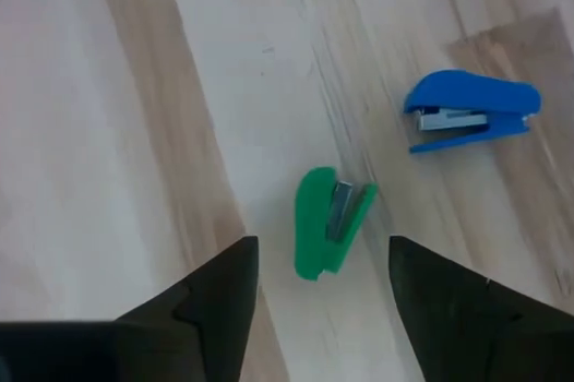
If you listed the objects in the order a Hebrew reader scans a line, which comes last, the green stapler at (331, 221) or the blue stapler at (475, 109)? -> the green stapler
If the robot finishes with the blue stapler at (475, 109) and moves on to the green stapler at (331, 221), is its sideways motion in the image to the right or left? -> left
